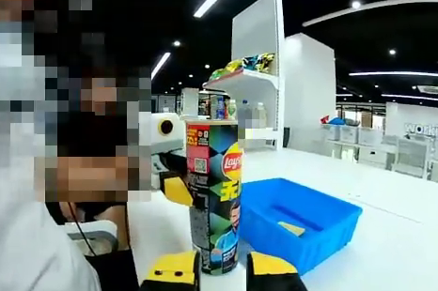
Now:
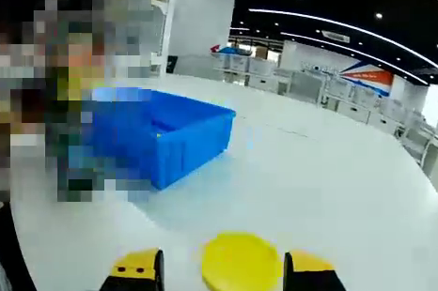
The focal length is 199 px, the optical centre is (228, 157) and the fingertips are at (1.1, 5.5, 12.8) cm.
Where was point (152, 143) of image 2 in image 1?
[295, 244]
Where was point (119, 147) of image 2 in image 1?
[257, 238]
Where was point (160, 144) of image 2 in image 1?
[302, 246]
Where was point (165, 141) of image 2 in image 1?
[306, 244]
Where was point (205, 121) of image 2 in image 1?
[336, 219]
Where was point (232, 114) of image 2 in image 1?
[359, 211]
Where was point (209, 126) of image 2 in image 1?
[340, 225]
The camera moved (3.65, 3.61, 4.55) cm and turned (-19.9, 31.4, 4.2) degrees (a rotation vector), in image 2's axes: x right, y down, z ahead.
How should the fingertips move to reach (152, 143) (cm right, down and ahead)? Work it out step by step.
Match in image 1: (295, 244)
Lens distortion: too large to triangulate
Estimated depth: about 19.7 cm
Right of the camera: about -7.9 cm
Down from the camera: about -1.5 cm
Offset = (right, down, depth) - fingertips = (-7.9, -1.5, 19.7) - (1.1, 5.5, 12.8) = (-9.0, -7.0, 6.9) cm
Between the fingers? no
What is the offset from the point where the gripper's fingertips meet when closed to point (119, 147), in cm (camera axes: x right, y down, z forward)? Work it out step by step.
Match in image 1: (257, 238)
Lens distortion: too large to triangulate
Estimated depth: about 24.6 cm
Right of the camera: about -15.1 cm
Down from the camera: about -1.3 cm
Offset = (right, down, depth) - fingertips = (-15.1, -1.3, 24.6) - (1.1, 5.5, 12.8) = (-16.2, -6.8, 11.8) cm
Between the fingers? no
